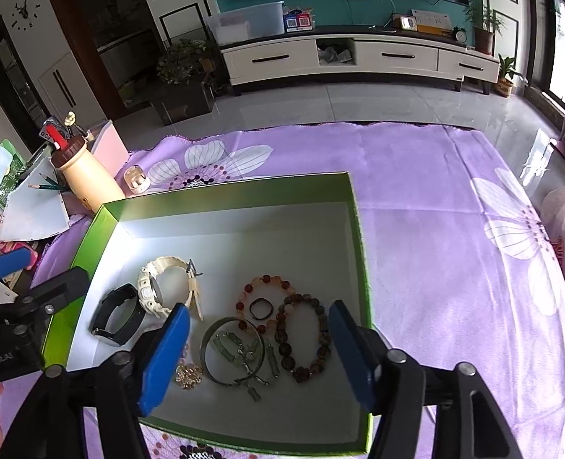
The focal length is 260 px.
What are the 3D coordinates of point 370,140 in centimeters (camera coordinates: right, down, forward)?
(13.4, -13.4, 35.9)

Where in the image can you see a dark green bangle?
[233, 353]

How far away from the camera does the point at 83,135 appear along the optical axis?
0.344 meters

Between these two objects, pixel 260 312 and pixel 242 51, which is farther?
pixel 242 51

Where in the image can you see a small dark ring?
(261, 309)

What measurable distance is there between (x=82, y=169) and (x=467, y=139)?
611 millimetres

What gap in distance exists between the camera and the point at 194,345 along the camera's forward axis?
208mm

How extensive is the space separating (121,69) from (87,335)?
3.202 m

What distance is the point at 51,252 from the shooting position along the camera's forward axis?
32.2cm

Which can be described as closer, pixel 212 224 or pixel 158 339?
pixel 158 339

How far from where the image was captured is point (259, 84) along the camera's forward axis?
1.570m

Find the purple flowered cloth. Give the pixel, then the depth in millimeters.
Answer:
(433,227), 249 millimeters

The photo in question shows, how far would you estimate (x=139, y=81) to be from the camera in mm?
2444

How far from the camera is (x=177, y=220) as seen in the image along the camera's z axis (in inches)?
10.56

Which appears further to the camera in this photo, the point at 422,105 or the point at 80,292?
the point at 422,105

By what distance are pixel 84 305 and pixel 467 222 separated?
438mm

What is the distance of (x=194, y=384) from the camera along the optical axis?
18.4 cm

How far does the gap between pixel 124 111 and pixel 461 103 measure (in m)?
3.013

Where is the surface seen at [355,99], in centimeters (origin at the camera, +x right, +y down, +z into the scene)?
(44.6, -77.2, 136.1)

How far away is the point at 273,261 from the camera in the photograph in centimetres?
25.2
